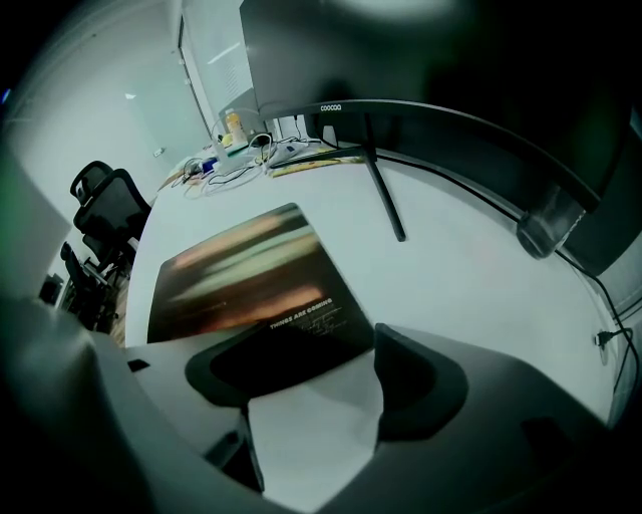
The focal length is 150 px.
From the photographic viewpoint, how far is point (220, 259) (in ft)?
0.539

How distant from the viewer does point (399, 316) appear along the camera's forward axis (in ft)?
0.346

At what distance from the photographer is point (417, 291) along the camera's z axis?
11.5 cm

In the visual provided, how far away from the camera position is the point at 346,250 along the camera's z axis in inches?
5.93

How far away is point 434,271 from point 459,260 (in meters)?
0.038

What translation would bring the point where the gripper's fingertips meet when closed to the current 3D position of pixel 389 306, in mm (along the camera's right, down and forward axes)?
(63, -10, 5)

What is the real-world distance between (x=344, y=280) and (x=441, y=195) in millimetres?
213

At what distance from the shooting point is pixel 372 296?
0.119 metres

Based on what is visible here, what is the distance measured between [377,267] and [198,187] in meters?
0.526

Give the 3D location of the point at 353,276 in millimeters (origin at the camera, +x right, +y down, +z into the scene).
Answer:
(30, 21, 132)

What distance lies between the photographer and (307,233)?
0.171 m

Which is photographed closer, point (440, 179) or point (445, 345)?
point (445, 345)

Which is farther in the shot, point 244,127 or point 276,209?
point 244,127

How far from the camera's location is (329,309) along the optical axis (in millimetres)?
115

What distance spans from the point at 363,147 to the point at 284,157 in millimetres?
202

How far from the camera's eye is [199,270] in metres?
0.159

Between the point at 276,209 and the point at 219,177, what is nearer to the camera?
the point at 276,209

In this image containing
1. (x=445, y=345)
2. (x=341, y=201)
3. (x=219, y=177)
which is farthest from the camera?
(x=219, y=177)

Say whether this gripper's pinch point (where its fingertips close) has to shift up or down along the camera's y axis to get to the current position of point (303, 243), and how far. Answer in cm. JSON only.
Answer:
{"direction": "up", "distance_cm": 6.4}

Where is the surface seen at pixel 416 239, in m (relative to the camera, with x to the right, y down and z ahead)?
(0.105, -0.015, 0.148)

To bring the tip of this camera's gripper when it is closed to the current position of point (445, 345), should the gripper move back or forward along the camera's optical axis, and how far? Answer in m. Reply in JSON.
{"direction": "back", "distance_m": 0.022}

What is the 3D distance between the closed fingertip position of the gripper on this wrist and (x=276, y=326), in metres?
0.028

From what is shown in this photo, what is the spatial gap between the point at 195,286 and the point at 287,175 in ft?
0.831

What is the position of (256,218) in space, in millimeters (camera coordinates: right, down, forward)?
(-91, -50, 204)

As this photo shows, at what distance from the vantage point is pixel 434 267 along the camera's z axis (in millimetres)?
125

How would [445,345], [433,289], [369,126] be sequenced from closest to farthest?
[445,345] → [433,289] → [369,126]

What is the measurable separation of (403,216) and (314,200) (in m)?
0.123
